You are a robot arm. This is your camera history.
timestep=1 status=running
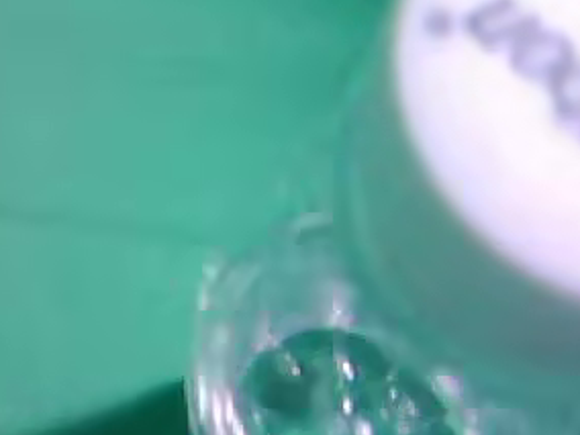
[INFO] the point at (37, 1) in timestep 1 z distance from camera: 11 inches.
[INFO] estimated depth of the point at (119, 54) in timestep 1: 11 inches.
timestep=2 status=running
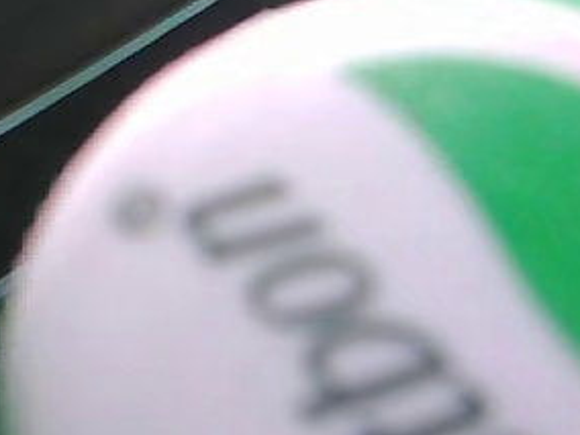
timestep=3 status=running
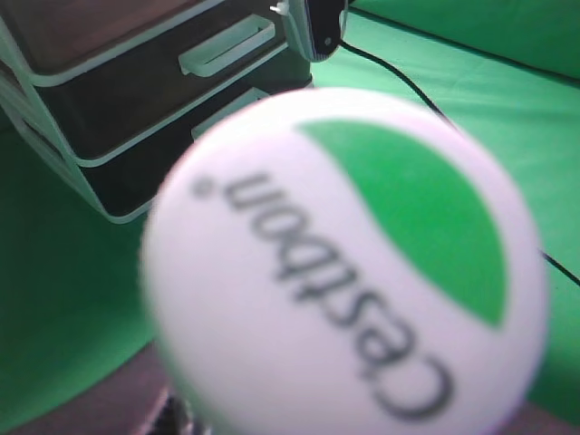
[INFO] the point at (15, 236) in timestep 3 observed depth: 19 inches.
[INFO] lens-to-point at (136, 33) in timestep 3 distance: 15 inches.
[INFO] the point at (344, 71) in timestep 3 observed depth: 27 inches.
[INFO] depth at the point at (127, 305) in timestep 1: 10 inches.
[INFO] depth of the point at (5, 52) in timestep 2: 17 inches.
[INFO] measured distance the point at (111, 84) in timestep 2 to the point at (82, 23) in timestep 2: 2 inches.
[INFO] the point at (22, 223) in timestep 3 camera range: 20 inches.
